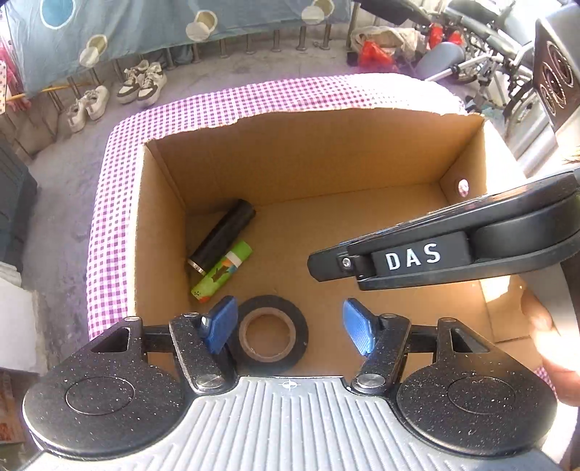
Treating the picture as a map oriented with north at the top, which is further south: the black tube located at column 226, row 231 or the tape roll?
the tape roll
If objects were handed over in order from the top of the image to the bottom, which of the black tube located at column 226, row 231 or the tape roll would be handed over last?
the tape roll
